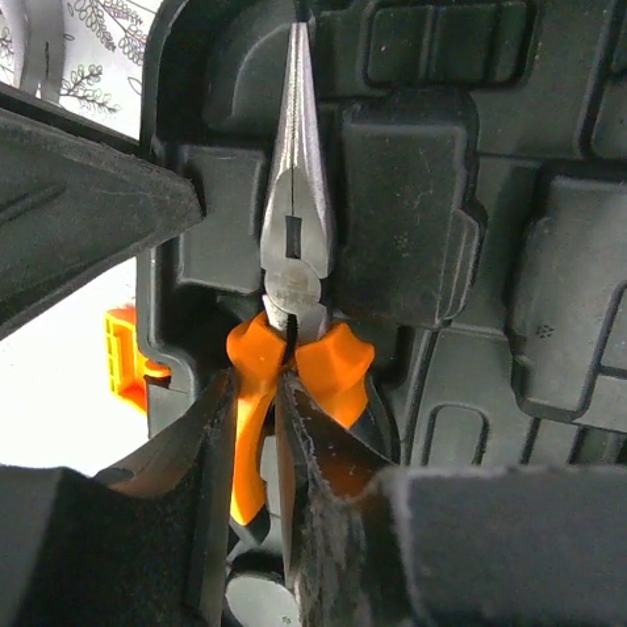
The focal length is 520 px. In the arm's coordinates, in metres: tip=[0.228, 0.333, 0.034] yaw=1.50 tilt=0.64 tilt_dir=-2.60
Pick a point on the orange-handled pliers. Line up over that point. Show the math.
Orange-handled pliers: at (331, 360)
Going straight down, the gripper lands at: (257, 381)
Offset right in the image ≈ 0.022 m
Offset up in the image ≈ 0.012 m
Image right, in the arm's axes = (cos(yaw), sin(yaw)) = (cos(1.50), sin(1.50)) = (0.071, 0.997)
Image up, in the arm's axes = (-sin(yaw), cos(yaw)) = (-0.997, 0.071)
Move = offset right × image right + offset up × image up = 0.022 × (0.071, 0.997) + 0.012 × (-0.997, 0.071) = (-0.010, 0.023) m
Target = tip + move = (0.228, 0.333) + (-0.010, 0.023) = (0.218, 0.356) m
Length of the move = √((-0.010)² + 0.023²) = 0.025 m
Already lined up (within 0.02 m)? 0.025 ≥ 0.02, so no
